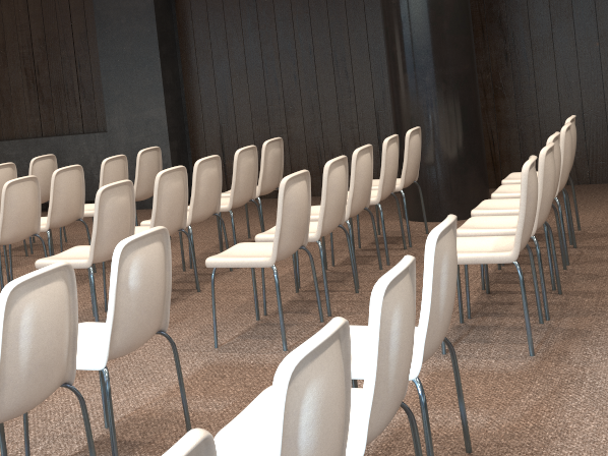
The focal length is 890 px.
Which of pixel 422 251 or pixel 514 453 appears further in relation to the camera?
pixel 422 251

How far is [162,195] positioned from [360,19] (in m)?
4.60

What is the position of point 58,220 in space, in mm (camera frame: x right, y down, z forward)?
(-1884, -58, 6831)

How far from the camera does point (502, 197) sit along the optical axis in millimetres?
6056

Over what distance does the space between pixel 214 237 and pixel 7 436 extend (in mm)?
4374

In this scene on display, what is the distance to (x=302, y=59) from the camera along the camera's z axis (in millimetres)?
9915

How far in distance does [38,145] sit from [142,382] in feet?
23.8

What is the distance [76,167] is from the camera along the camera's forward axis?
693 centimetres

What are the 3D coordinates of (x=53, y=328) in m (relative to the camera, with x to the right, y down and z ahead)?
(-0.81, 0.32, 2.92)

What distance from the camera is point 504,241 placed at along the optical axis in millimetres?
4655

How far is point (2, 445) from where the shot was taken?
3392 millimetres

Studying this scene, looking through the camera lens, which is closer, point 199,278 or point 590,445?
point 590,445

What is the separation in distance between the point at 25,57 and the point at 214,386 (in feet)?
26.9

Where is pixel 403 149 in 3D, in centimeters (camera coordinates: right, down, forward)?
(88, -71, 798)

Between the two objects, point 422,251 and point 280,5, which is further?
point 280,5

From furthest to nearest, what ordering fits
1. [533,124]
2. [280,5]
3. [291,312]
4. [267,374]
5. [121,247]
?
[280,5], [533,124], [291,312], [267,374], [121,247]

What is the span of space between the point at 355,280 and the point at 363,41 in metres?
4.52

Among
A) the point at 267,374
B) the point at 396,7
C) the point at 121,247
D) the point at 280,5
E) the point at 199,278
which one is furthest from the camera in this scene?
the point at 280,5

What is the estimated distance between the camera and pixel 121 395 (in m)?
4.36

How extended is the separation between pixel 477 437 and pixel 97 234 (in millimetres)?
2603

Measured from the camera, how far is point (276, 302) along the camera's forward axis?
18.9 ft

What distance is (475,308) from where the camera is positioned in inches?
205

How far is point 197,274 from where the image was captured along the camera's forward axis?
6.81m
